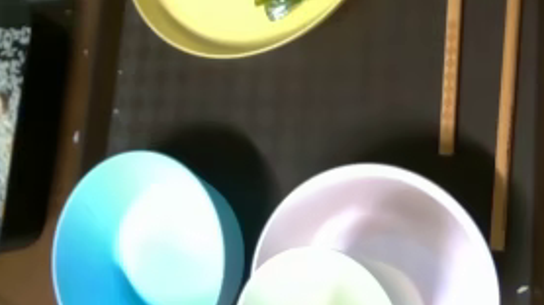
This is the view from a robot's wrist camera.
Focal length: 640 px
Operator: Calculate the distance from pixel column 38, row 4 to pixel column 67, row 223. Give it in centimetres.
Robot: 19.3 centimetres.
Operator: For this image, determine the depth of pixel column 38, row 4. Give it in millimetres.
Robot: 483 millimetres.
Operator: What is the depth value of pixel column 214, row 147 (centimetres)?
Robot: 39.7 centimetres.
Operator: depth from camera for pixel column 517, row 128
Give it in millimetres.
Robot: 318 millimetres.
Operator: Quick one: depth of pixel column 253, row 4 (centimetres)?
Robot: 39.5 centimetres.
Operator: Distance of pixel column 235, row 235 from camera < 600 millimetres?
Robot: Yes.
